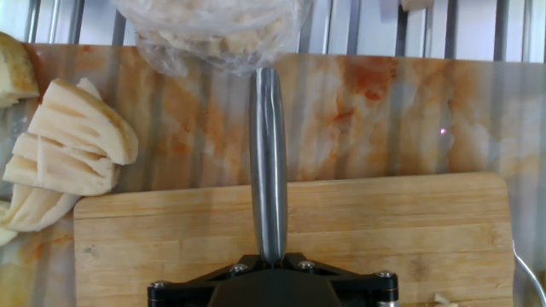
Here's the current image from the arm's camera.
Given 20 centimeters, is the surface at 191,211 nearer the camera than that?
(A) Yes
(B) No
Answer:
(B)
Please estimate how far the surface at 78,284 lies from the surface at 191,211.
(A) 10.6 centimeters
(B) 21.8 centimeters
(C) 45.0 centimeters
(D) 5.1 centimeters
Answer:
(A)
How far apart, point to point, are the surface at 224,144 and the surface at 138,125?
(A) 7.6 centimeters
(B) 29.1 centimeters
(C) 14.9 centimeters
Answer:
(A)
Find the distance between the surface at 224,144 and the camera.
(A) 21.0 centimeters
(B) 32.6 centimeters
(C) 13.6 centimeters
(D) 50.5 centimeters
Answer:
(B)
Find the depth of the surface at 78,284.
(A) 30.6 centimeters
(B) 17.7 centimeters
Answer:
(A)
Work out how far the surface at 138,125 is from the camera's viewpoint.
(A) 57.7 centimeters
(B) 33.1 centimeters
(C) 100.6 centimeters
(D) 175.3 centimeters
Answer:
(B)
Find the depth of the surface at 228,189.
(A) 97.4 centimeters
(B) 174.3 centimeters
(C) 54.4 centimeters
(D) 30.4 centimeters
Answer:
(D)
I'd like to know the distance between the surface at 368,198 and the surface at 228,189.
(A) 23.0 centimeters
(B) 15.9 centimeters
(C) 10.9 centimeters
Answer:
(C)
